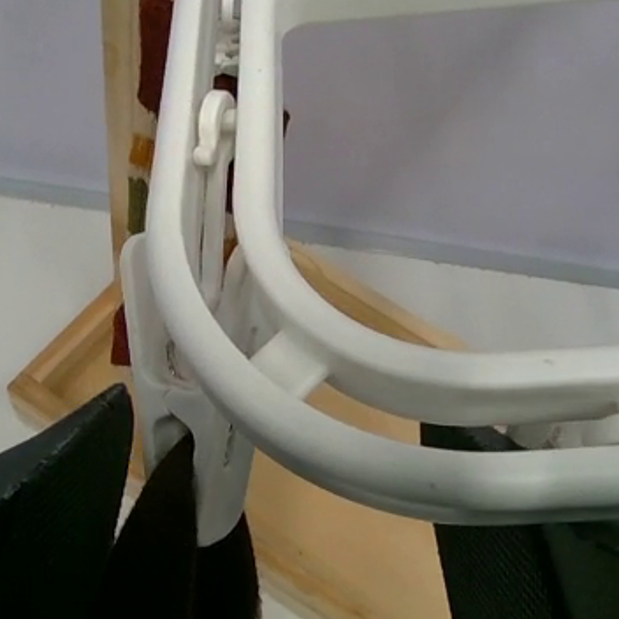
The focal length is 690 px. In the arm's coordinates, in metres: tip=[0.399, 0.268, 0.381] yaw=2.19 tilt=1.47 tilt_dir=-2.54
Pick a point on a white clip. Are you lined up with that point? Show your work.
White clip: pixel (190, 426)
Going straight down, the gripper lands at: (272, 402)
Error right in the image ≈ -0.017 m
Error up in the image ≈ -0.006 m
Image right, in the arm's axes = (cos(yaw), sin(yaw)) = (cos(2.19), sin(2.19)) = (-0.580, 0.814)
Image up, in the arm's axes = (-sin(yaw), cos(yaw)) = (-0.814, -0.580)
Move = error right × image right + error up × image up = -0.017 × (-0.580, 0.814) + (-0.006) × (-0.814, -0.580) = (0.015, -0.010) m
Target = tip + move = (0.399, 0.268) + (0.015, -0.010) = (0.414, 0.258) m
Distance to move = √(0.015² + (-0.010)²) = 0.018 m
Lined up (within 0.02 m)? 0.018 < 0.02, so yes
